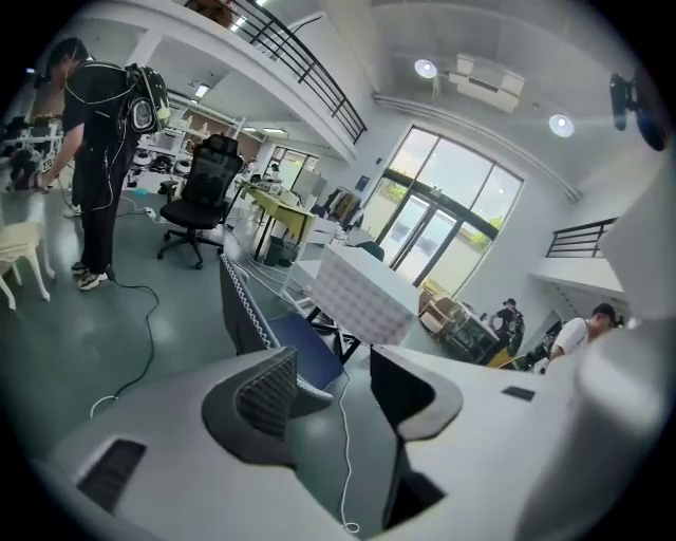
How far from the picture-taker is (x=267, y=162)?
524.8 cm

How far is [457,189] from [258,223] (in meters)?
4.897

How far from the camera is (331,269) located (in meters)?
1.022

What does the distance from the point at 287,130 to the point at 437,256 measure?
19.431 feet

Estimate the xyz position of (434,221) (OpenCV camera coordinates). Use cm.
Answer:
(258.6, -132.1, 377.4)

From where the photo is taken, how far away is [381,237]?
441.8cm

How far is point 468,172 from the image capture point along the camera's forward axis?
314.5 cm

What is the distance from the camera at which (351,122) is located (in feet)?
11.863

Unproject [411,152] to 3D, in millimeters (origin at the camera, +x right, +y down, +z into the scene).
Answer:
(2156, -3456, 3792)

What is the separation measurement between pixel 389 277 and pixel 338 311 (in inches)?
19.17

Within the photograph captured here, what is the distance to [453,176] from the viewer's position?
3357mm

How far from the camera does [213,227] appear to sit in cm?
113.6

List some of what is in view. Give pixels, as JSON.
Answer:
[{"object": "chair", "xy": [248, 317]}]

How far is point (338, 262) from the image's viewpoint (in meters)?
0.991

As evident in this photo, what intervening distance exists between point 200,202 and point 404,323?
2033mm

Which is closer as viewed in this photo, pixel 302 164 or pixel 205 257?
pixel 205 257

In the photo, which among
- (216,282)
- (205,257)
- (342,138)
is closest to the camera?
(216,282)
